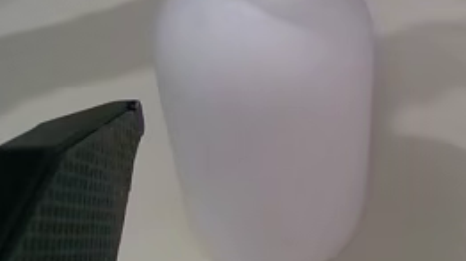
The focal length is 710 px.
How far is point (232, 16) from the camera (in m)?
0.202
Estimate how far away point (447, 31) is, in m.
0.379
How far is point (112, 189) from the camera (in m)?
0.089
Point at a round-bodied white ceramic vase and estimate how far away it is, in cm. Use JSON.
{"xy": [264, 31], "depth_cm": 20.1}
